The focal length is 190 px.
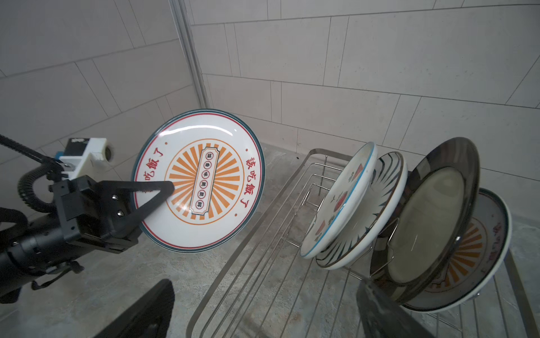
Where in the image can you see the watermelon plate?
(338, 202)

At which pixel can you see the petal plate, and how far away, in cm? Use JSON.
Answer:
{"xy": [382, 205], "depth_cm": 21.4}

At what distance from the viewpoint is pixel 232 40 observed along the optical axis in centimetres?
56.3

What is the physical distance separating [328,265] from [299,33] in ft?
1.594

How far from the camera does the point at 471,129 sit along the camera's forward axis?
385mm

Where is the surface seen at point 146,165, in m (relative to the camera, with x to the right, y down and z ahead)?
(-0.159, -0.022, 0.265)

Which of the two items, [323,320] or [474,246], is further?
[323,320]

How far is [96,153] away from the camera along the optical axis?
9.88 inches

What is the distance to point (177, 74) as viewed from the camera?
2.162 ft

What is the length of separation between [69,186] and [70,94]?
1.395 feet

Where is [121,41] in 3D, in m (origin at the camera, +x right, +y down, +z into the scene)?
(-0.375, -0.356, 0.512)

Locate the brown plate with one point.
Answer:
(435, 210)

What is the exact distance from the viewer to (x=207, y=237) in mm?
232

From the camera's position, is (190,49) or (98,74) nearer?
(98,74)

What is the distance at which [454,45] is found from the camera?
0.337 meters

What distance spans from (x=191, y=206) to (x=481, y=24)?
20.77 inches

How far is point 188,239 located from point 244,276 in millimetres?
171

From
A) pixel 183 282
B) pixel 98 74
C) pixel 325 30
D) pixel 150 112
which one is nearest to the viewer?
pixel 183 282

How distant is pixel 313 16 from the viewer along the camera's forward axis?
0.425 meters

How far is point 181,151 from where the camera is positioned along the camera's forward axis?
0.271 metres
